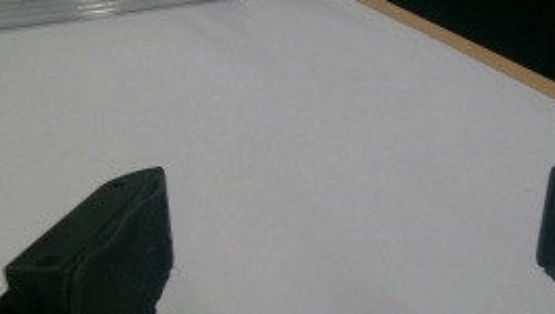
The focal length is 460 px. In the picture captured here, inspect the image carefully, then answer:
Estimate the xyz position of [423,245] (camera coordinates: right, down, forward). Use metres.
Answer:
(0.073, 0.044, 0.224)

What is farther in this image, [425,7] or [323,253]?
[425,7]

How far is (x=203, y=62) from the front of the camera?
0.33 m

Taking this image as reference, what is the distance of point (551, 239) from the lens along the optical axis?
88 millimetres

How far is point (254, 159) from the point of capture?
25.6 cm

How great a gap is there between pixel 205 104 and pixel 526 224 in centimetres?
20.3

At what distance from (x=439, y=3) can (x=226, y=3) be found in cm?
127.4

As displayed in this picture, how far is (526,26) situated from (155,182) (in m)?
1.83

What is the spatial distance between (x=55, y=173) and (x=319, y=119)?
15.5cm

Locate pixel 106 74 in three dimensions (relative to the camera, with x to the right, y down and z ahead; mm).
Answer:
(-107, -52, 298)

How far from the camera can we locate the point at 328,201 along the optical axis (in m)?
0.24

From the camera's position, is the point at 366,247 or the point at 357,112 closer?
the point at 366,247

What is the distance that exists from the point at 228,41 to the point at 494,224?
0.24 metres

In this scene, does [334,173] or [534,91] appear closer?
[334,173]

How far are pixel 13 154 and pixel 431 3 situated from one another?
4.909 feet

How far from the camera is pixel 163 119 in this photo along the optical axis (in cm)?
27.1

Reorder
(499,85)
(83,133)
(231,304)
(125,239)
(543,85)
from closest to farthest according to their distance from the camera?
1. (125,239)
2. (231,304)
3. (83,133)
4. (499,85)
5. (543,85)

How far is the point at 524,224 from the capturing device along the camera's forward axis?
0.25 metres

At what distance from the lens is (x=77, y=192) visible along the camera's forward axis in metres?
0.22

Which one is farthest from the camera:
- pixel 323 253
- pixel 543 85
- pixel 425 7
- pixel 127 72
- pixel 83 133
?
pixel 425 7

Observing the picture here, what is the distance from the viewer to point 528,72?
1.528 feet

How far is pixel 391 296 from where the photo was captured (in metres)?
0.20

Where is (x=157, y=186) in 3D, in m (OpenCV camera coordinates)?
(-0.022, 0.006, 0.089)
